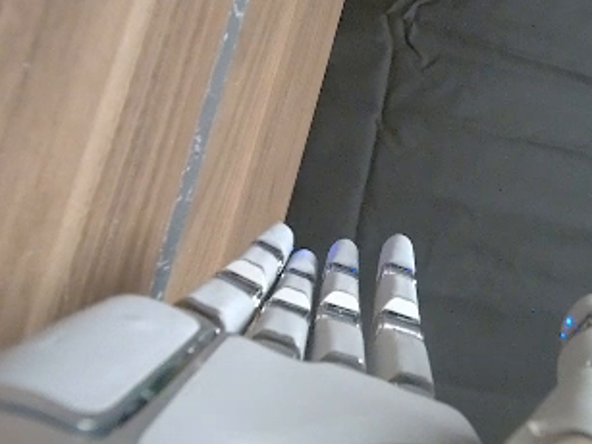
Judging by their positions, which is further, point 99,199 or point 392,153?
point 392,153

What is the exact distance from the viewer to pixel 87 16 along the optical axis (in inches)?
6.49

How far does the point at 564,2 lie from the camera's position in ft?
1.681

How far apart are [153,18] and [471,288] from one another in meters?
0.414

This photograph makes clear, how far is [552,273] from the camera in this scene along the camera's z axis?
46.9 cm

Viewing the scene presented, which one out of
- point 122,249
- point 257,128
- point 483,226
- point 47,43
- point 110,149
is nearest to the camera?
point 47,43

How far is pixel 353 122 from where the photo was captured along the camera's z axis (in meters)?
0.526

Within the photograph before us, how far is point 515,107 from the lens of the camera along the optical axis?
0.503 meters

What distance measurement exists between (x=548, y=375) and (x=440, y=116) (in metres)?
0.317

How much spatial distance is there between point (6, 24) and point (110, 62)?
0.043 metres

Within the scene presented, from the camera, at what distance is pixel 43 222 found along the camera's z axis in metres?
0.164

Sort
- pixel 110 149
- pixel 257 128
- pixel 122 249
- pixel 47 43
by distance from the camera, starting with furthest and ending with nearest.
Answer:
pixel 257 128
pixel 122 249
pixel 110 149
pixel 47 43

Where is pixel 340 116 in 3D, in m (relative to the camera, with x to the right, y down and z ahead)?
(0.058, -0.115, 0.529)

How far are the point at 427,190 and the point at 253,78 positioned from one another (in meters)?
0.270

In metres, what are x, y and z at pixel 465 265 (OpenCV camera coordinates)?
(0.204, 0.048, 0.484)

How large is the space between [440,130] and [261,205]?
0.825 feet

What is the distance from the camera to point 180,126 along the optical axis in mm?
236

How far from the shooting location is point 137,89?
198 mm

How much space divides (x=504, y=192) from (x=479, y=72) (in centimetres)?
14.1

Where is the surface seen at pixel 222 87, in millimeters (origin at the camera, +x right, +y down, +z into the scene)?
(-40, -72, 275)

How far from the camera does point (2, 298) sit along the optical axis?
6.08 inches

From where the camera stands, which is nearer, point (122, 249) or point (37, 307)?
point (37, 307)

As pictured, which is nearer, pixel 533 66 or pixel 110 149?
pixel 110 149
